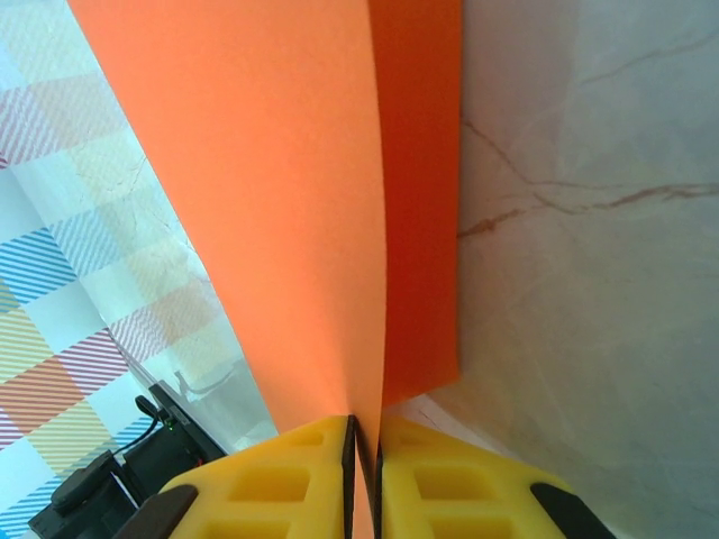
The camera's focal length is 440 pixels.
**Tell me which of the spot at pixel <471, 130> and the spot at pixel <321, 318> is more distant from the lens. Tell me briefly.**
My answer is the spot at pixel <321, 318>.

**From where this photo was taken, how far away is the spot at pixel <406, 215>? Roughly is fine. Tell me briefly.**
The spot at pixel <406, 215> sits about 3 in away.

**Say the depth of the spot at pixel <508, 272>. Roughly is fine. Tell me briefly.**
Depth: 3 in.

